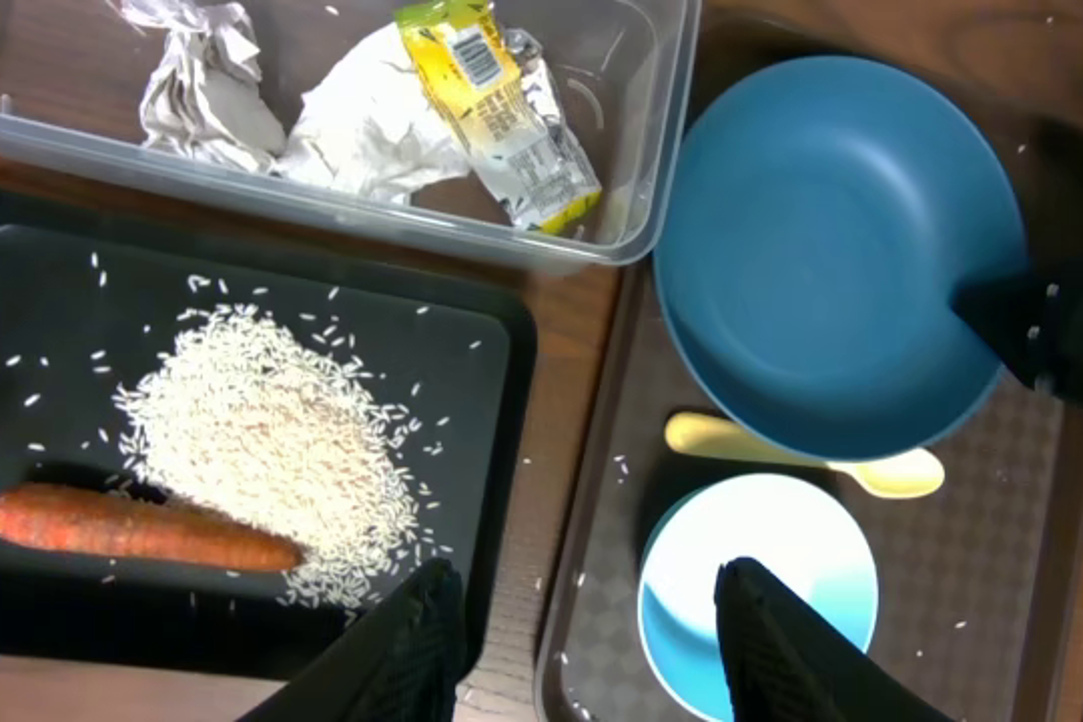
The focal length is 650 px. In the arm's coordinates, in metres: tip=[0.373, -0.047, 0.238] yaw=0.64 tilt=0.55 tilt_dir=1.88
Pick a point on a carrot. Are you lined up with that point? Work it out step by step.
Carrot: at (47, 518)
Going straight down, the gripper lands at: (490, 455)
Gap right in the image ≈ -0.192 m
Gap up in the image ≈ -0.024 m
Image right, in the arm's axes = (cos(yaw), sin(yaw)) = (cos(0.64), sin(0.64)) = (0.802, 0.597)
Image up, in the arm's axes = (-sin(yaw), cos(yaw)) = (-0.597, 0.802)
Move = gap right · image right + gap up · image up = -0.192 · (0.802, 0.597) + (-0.024) · (-0.597, 0.802) = (-0.140, -0.134) m
New position = tip + move = (0.373, -0.047) + (-0.140, -0.134) = (0.233, -0.181) m
Distance to move = √((-0.140)² + (-0.134)²) = 0.194 m
Lined up (within 0.02 m)? 0.194 ≥ 0.02, so no
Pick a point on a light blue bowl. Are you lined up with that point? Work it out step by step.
Light blue bowl: at (765, 518)
Going straight down, the gripper lands at: (490, 455)
Gap right in the image ≈ 0.141 m
Gap up in the image ≈ -0.032 m
Image right, in the arm's axes = (cos(yaw), sin(yaw)) = (cos(0.64), sin(0.64)) = (0.802, 0.597)
Image up, in the arm's axes = (-sin(yaw), cos(yaw)) = (-0.597, 0.802)
Move = gap right · image right + gap up · image up = 0.141 · (0.802, 0.597) + (-0.032) · (-0.597, 0.802) = (0.132, 0.059) m
New position = tip + move = (0.373, -0.047) + (0.132, 0.059) = (0.505, 0.012) m
Distance to move = √(0.132² + 0.059²) = 0.145 m
Lined up (within 0.02 m)? 0.145 ≥ 0.02, so no
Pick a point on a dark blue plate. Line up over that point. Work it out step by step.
Dark blue plate: at (845, 211)
Going straight down, the gripper lands at: (490, 455)
Gap right in the image ≈ 0.199 m
Gap up in the image ≈ 0.138 m
Image right, in the arm's axes = (cos(yaw), sin(yaw)) = (cos(0.64), sin(0.64)) = (0.802, 0.597)
Image up, in the arm's axes = (-sin(yaw), cos(yaw)) = (-0.597, 0.802)
Move = gap right · image right + gap up · image up = 0.199 · (0.802, 0.597) + 0.138 · (-0.597, 0.802) = (0.077, 0.229) m
New position = tip + move = (0.373, -0.047) + (0.077, 0.229) = (0.450, 0.182) m
Distance to move = √(0.077² + 0.229²) = 0.242 m
Lined up before the move (within 0.02 m)? 0.242 ≥ 0.02, so no
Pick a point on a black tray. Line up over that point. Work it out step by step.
Black tray: at (175, 618)
Going straight down, the gripper lands at: (490, 455)
Gap right in the image ≈ -0.146 m
Gap up in the image ≈ -0.076 m
Image right, in the arm's axes = (cos(yaw), sin(yaw)) = (cos(0.64), sin(0.64)) = (0.802, 0.597)
Image up, in the arm's axes = (-sin(yaw), cos(yaw)) = (-0.597, 0.802)
Move = gap right · image right + gap up · image up = -0.146 · (0.802, 0.597) + (-0.076) · (-0.597, 0.802) = (-0.072, -0.148) m
New position = tip + move = (0.373, -0.047) + (-0.072, -0.148) = (0.301, -0.195) m
Distance to move = √((-0.072)² + (-0.148)²) = 0.165 m
Lined up before the move (within 0.02 m)? 0.165 ≥ 0.02, so no
